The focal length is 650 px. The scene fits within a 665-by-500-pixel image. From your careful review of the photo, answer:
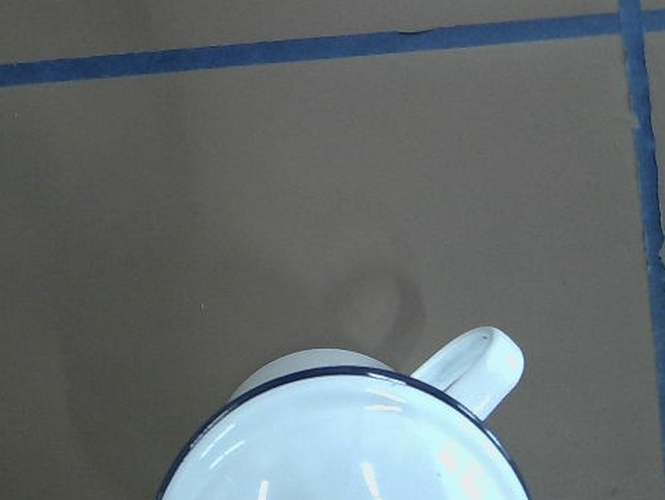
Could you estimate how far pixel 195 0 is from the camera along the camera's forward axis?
27.8 cm

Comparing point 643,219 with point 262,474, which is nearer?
point 262,474

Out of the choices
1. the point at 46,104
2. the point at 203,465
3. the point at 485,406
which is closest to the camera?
the point at 203,465

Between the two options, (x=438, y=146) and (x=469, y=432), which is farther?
(x=438, y=146)

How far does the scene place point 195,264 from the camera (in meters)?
0.28

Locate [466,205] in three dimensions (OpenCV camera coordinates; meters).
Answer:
(0.058, -0.019, 0.284)

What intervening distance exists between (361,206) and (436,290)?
0.05 meters

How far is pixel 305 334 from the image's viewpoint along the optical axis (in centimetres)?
27.8

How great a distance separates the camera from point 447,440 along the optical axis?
6.94 inches

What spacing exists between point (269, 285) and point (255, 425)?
11.0 cm

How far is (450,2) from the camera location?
0.29m

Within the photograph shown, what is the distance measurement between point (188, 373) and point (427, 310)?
10.6cm

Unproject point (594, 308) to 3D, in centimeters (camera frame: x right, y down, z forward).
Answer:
(11.2, 2.5, 28.6)

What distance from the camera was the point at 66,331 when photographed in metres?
0.27

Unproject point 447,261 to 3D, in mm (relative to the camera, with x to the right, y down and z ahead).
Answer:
(49, 5, 283)

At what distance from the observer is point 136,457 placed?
272mm

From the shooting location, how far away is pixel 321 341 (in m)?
0.28

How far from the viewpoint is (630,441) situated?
286 millimetres

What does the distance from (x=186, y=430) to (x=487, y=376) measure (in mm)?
131

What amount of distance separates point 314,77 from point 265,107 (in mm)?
25

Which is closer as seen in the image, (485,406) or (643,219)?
(485,406)

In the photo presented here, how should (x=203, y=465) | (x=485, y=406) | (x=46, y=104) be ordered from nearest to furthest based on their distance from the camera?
(x=203, y=465)
(x=485, y=406)
(x=46, y=104)

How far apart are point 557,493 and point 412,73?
0.19 meters
